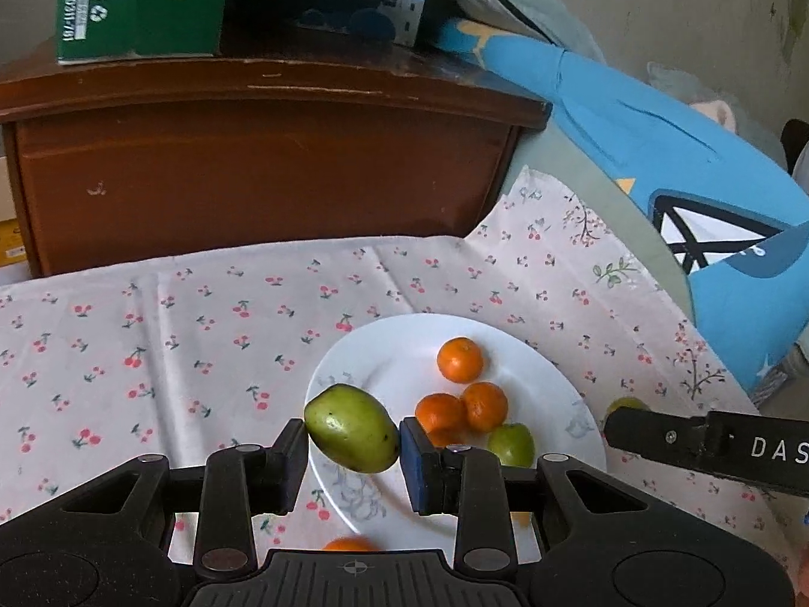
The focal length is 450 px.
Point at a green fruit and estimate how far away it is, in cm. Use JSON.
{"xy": [348, 424], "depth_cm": 13.8}
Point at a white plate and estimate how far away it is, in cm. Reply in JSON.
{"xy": [387, 357], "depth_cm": 30.5}
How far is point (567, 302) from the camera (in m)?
0.374
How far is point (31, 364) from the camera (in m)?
0.243
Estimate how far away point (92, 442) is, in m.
0.218
